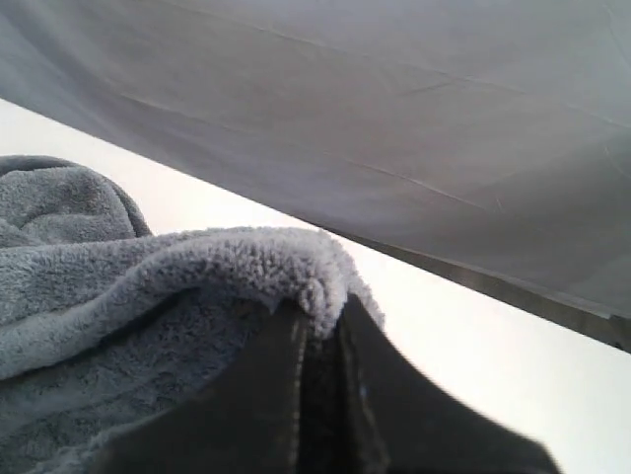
Say which is more distant from the camera: pixel (225, 50) or pixel (356, 194). pixel (356, 194)
Seen from the camera, which is farther off, pixel (23, 200) or pixel (501, 276)? pixel (501, 276)
Where along the depth axis is pixel (498, 19), counting from the camera in mm? Leave out the unit. 678
Compute the depth of pixel (460, 328) in camera coordinates. I need it in mm. Leave out the unit. 403
Please report the distance between the lens and pixel (527, 50). I need it in mm. Leave out the unit. 699
Give the 3D distance separating pixel (498, 19) and pixel (501, 276). I need it in mm. Leave out the unit. 560
Measure how far pixel (225, 50) and pixel (356, 194) are from each other. I need it in mm. Leave out the unit. 374
